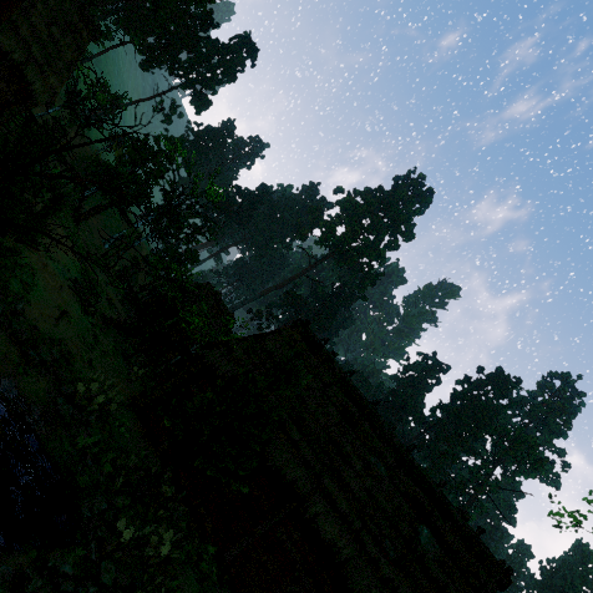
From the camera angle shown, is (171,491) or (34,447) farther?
(171,491)

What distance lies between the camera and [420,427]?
77.2m

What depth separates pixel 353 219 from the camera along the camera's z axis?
7163 cm

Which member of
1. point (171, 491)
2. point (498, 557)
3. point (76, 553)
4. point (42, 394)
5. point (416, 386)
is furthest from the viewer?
point (498, 557)

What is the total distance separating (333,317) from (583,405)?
52308 mm

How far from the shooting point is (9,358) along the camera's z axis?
10.1 meters

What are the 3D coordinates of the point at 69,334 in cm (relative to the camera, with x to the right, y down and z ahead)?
(-797, 131, 1370)

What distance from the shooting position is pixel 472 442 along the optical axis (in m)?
71.7

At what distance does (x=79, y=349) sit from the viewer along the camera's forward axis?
13760mm

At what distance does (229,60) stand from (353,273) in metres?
42.7

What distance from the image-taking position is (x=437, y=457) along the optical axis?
68.4 metres

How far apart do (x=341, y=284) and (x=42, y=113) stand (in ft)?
177

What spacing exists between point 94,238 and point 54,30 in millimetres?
18229

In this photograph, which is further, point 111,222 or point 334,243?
point 334,243

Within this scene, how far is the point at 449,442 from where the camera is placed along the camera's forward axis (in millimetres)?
66125

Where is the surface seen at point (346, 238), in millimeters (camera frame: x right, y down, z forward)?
(8507, -9886, 67164)

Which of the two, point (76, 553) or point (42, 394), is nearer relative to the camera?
point (76, 553)

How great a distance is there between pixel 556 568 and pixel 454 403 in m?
37.3

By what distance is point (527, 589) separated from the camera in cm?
7736

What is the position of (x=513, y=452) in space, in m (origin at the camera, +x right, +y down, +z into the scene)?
(35.18, 25.13, 67.76)

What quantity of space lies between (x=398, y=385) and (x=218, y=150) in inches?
2157

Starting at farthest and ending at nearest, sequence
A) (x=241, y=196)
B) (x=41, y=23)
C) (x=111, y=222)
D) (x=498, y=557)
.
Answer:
(x=498, y=557), (x=241, y=196), (x=111, y=222), (x=41, y=23)

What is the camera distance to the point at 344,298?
73.0 metres
